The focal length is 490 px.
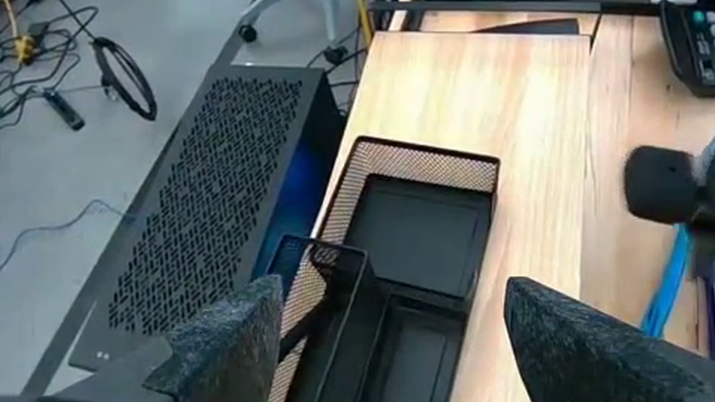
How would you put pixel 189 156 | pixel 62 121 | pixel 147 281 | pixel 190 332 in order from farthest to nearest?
pixel 62 121 → pixel 189 156 → pixel 147 281 → pixel 190 332

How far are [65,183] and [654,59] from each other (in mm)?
1725

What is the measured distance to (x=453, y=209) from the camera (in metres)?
0.361

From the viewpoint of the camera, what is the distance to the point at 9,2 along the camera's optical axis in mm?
2209

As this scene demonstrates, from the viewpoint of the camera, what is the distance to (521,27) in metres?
0.628

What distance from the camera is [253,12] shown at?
1811mm

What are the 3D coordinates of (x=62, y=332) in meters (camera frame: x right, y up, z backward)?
(-0.847, -0.377, -1.359)

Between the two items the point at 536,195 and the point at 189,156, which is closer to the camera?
the point at 536,195

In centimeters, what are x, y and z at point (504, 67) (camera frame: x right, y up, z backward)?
(13.0, 11.7, -43.1)

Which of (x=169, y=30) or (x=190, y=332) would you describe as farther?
(x=169, y=30)

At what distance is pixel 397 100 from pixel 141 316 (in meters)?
0.521

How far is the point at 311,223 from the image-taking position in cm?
89.1

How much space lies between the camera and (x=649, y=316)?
1.447 ft

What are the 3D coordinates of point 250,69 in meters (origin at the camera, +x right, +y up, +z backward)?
(-0.205, 0.251, -0.930)

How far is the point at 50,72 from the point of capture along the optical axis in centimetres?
196.0

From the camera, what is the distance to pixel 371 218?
0.377 metres

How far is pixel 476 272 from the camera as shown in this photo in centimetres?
32.3

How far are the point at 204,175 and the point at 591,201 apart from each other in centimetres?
59.6

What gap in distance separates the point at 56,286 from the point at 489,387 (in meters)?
1.518

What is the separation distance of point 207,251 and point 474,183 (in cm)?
51.8

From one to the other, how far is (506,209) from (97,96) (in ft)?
6.153

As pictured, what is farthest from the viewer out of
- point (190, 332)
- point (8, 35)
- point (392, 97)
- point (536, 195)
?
point (8, 35)

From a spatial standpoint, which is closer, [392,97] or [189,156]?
[392,97]
